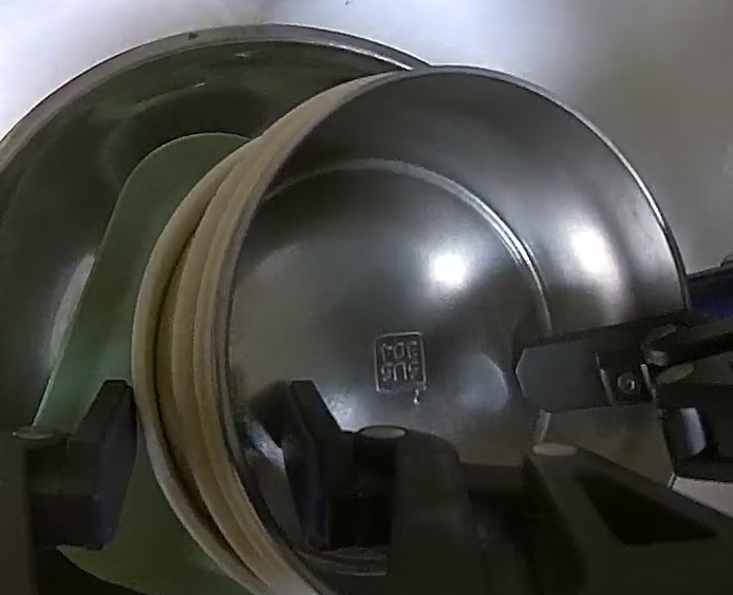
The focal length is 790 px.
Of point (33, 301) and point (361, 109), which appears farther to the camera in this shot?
point (33, 301)

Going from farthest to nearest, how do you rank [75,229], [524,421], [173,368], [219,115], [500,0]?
[500,0], [219,115], [75,229], [524,421], [173,368]

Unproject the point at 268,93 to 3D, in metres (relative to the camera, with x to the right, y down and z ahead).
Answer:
(-0.030, -0.064, 0.241)

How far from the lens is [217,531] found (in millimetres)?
126

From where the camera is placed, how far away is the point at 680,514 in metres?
0.082

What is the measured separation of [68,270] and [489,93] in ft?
0.422

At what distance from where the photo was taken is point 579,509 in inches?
3.30

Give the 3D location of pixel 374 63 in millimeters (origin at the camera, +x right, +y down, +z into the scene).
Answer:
(4, -76, 251)

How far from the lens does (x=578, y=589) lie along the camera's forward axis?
0.072m

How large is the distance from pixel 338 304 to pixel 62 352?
8.6 cm

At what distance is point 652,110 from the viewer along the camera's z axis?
35.4cm

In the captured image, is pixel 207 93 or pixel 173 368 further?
pixel 207 93

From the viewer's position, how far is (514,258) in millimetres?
186

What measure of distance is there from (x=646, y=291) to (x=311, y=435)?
90 mm

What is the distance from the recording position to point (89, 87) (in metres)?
0.210

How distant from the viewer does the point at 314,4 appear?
289 millimetres

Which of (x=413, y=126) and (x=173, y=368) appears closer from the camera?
(x=173, y=368)

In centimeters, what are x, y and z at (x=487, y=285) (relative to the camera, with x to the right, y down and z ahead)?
(2.9, -0.3, 18.5)

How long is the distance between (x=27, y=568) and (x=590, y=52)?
1.127 feet

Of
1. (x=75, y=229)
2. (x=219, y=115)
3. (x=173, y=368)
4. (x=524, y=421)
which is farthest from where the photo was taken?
(x=219, y=115)

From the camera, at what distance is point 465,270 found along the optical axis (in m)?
0.183

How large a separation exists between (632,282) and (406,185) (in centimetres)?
5.6

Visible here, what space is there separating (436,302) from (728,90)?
0.295 meters
